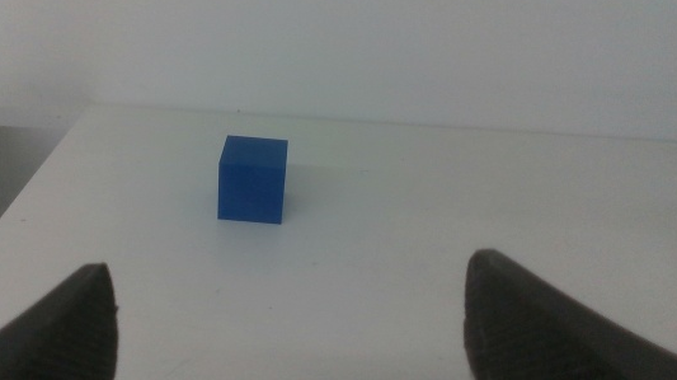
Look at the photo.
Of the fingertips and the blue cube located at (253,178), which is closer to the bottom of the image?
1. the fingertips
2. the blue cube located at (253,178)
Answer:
1
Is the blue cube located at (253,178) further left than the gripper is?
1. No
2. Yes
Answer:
2
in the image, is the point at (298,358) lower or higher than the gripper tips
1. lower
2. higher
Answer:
1
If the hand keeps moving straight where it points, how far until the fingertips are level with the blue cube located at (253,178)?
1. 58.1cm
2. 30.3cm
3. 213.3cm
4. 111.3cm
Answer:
2
